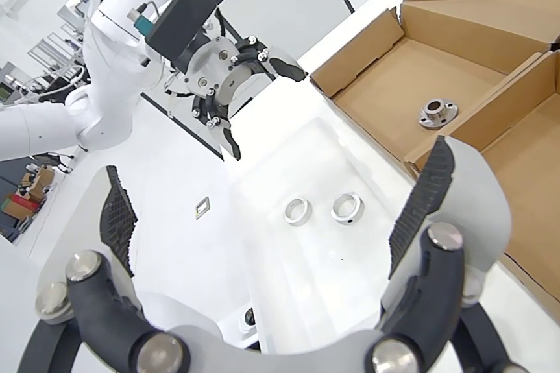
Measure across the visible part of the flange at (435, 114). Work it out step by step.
Physical size: about 5.9 cm
Endpoints: (421, 125), (452, 102)
Size in the image = sqrt((452 - 421)^2 + (125 - 102)^2) = 39 px
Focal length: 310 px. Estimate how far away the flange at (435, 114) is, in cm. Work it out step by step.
Depth = focal length * physical size / size in the image = 310 * 5.9 / 39 = 46.9 cm
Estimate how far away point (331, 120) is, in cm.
61.0
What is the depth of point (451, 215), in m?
0.078
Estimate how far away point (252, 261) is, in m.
0.508
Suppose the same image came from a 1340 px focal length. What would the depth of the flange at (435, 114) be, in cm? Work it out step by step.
Depth = focal length * physical size / size in the image = 1340 * 5.9 / 39 = 202.7 cm
